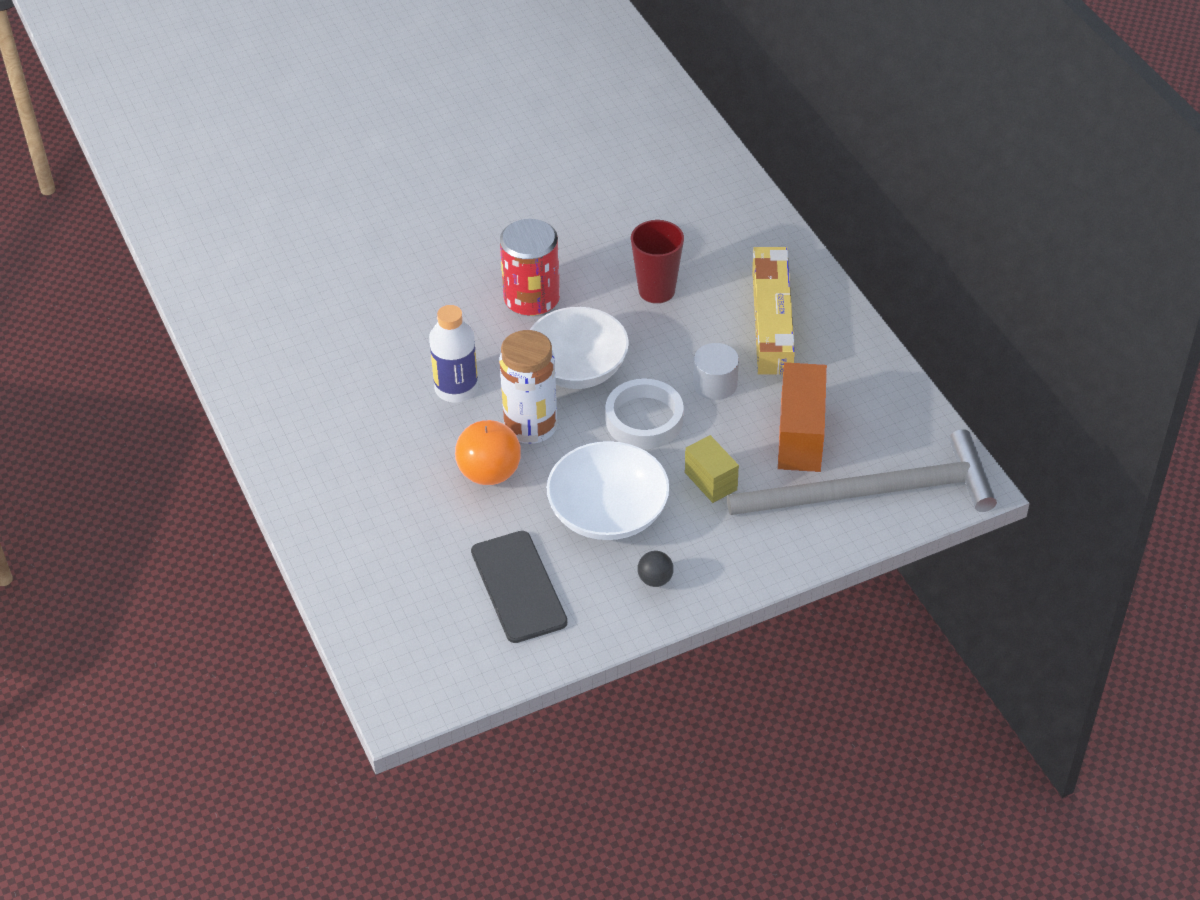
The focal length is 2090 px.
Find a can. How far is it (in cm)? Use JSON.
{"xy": [530, 267], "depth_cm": 264.7}
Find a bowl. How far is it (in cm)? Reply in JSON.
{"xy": [607, 490], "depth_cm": 251.4}
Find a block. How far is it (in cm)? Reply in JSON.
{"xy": [711, 468], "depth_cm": 248.0}
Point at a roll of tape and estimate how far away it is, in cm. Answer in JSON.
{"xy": [644, 391], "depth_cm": 261.1}
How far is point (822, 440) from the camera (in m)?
2.49
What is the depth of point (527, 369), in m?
2.47
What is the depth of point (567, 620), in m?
2.38
